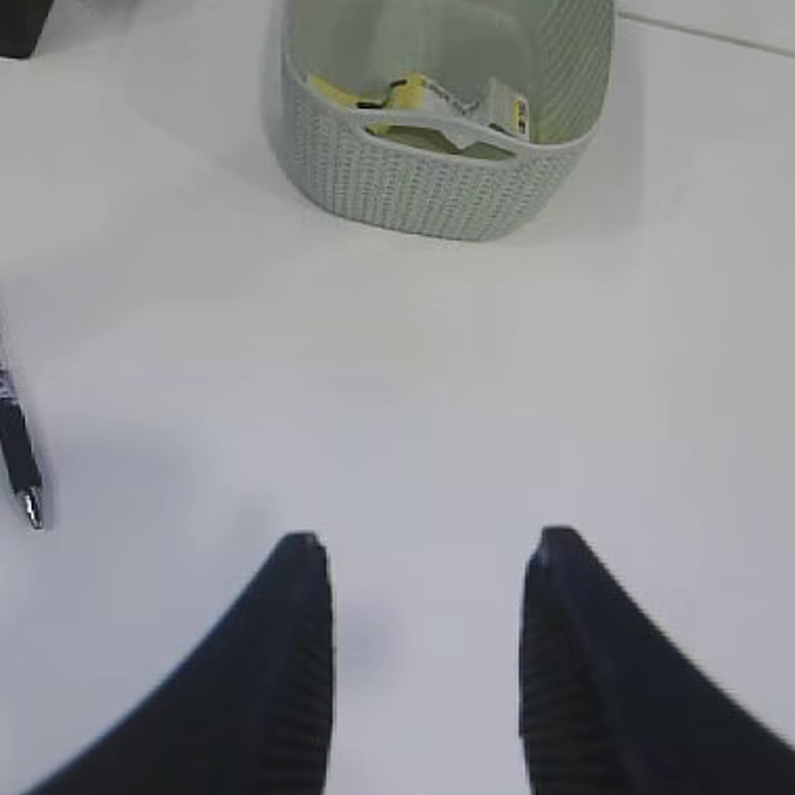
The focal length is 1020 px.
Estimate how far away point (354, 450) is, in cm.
45.6
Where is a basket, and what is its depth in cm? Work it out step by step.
Position in the image: (446, 176)
Endpoints: (278, 58), (609, 64)
Size in pixels = sqrt((609 - 278)^2 + (64 - 58)^2) = 331 px
Actual size: about 16.1 cm
Depth = focal length * actual size / size in pixels = 1020 * 16.1 / 331 = 49.6 cm
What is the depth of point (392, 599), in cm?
42.6
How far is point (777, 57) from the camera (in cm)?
64.2
